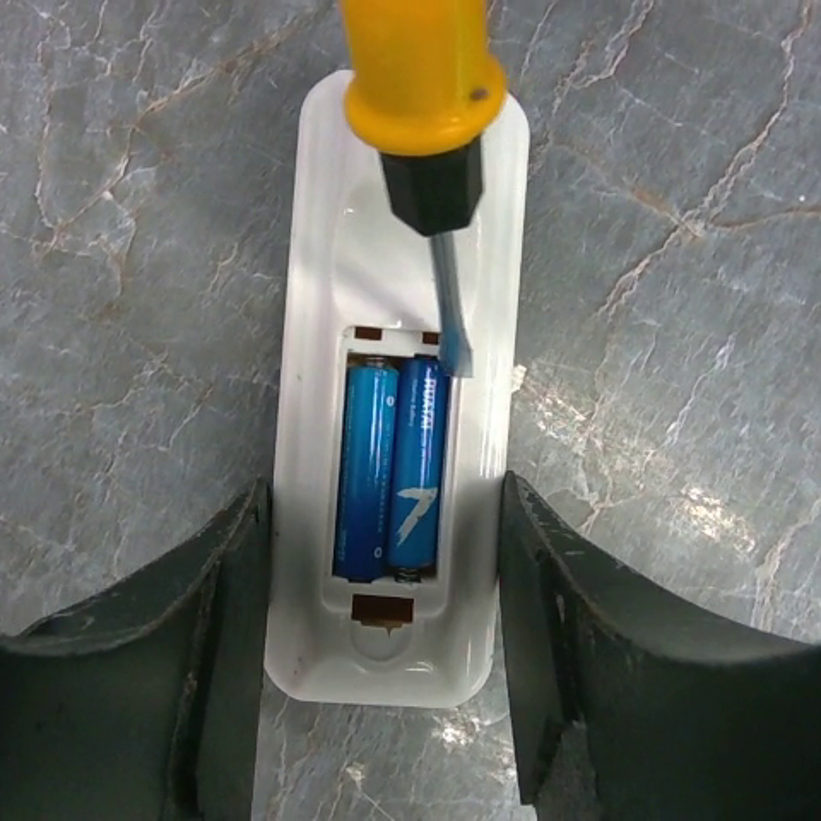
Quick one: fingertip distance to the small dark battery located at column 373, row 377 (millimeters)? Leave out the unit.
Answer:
30
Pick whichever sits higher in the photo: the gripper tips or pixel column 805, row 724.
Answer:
the gripper tips
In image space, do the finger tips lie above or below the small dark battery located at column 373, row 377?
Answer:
below
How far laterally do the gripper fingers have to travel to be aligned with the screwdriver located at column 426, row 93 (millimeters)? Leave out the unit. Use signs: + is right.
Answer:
+5
